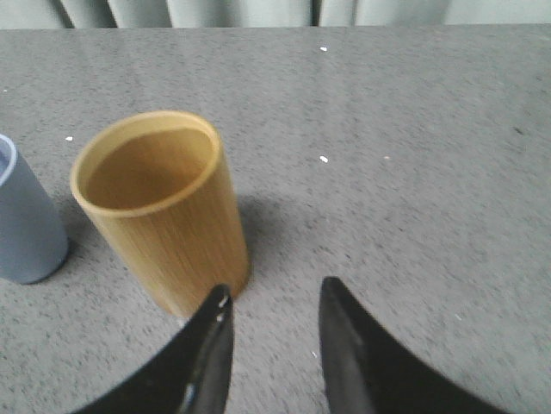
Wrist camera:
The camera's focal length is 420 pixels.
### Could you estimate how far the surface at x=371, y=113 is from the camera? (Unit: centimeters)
42.9 cm

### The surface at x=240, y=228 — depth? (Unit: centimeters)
28.0 cm

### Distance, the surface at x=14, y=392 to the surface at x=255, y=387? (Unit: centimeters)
16.1 cm

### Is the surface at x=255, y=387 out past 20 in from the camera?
No

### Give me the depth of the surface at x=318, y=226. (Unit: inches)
13.7 in

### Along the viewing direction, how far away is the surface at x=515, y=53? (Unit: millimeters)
468 mm

